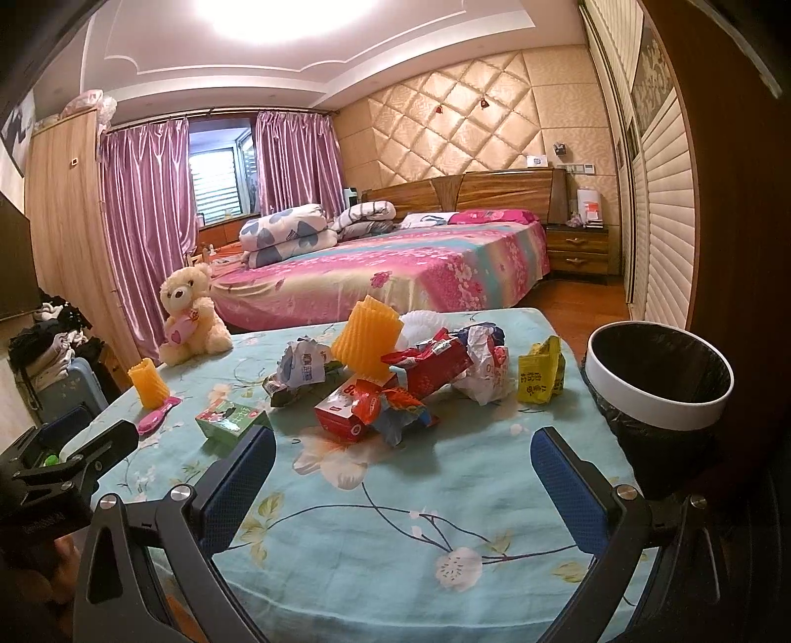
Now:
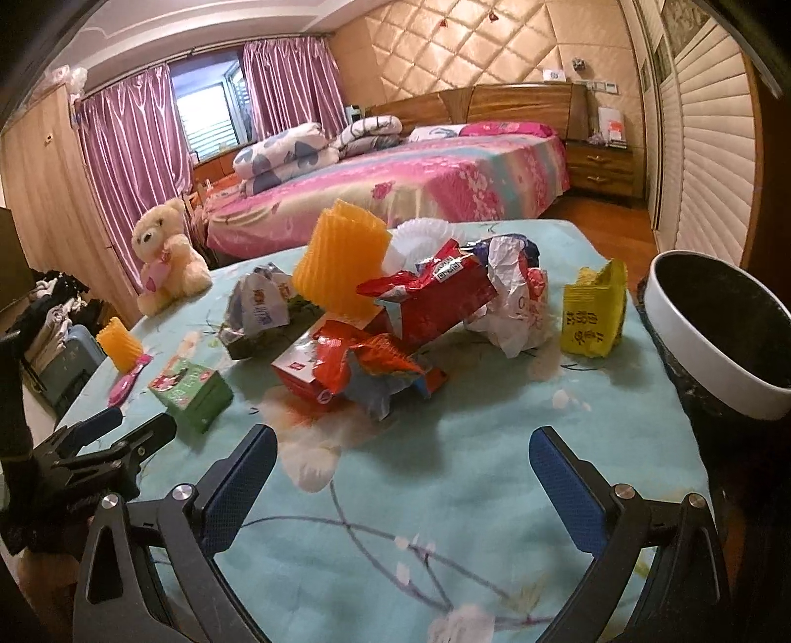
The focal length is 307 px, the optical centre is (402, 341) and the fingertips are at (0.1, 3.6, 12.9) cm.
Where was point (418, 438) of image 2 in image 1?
[421, 455]
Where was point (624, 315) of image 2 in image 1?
[561, 374]
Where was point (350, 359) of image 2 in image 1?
[381, 399]
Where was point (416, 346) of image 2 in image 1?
[419, 398]
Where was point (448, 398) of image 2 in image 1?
[440, 432]
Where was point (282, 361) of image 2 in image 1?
[323, 406]
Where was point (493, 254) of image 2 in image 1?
[470, 338]
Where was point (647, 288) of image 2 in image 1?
[587, 353]
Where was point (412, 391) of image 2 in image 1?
[417, 423]
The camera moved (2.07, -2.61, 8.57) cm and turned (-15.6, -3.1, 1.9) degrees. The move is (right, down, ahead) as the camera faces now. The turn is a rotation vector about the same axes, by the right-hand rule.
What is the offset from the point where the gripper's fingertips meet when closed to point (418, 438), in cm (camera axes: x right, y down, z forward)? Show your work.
Match in image 1: (421, 455)
Lens distortion: small
Corrected for the turn = (421, 455) rotated by (15.6, 3.1, -1.9) degrees = (438, 366)
Shift in y = 366 - 438 = -72 px
Pixels from centre = 366 - 341 = 25 px
Depth = (focal length * move down - pixels from centre * move ahead) / shift = (307 * (-2.61) - 25 * 8.57) / (-72) = (-801.27 - 214.25) / (-72) = -1015.52 / (-72) = 14.1 cm
Right of the camera ~ 0.8 cm
Down from the camera ~ 4.7 cm
From the fingertips = (right, down, depth) - fingertips = (0.8, 4.7, 14.1) - (0.1, 3.6, 12.9) = (0.7, 1.1, 1.2) cm
If I closed now, would that point be between the fingertips? maybe
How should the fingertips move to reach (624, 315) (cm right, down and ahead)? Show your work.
Match in image 1: (561, 374)
Lens distortion: too large to triangulate
Depth ~ 14.6 cm
Right of the camera ~ 13.1 cm
Down from the camera ~ -1.5 cm
From the fingertips = (right, down, depth) - fingertips = (13.1, -1.5, 14.6) - (0.1, 3.6, 12.9) = (13.0, -5.1, 1.7) cm
If I closed now, would that point be between the fingertips? no
